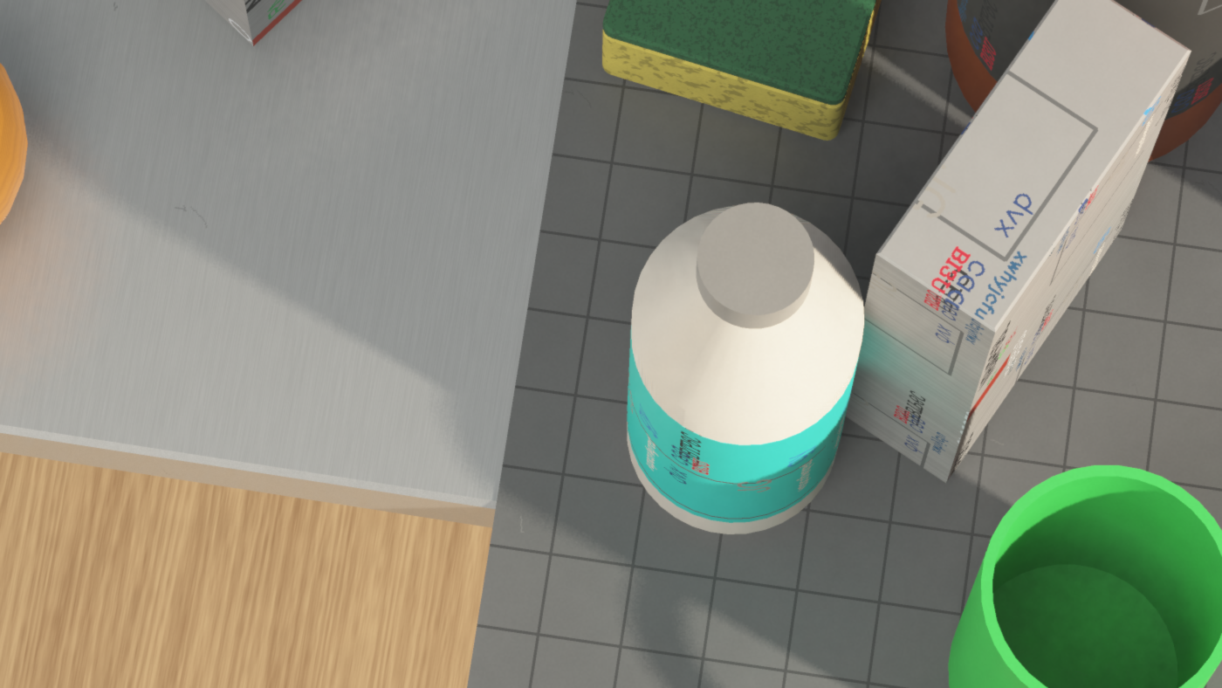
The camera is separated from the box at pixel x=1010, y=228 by 1.2 metres.
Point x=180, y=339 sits 1.4 metres from the camera.
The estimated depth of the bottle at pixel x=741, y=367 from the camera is 1.2 metres.
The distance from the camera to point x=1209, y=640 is 1.3 metres.
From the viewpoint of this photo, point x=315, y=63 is 1.4 metres away.
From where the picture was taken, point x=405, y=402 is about 1.4 metres away.
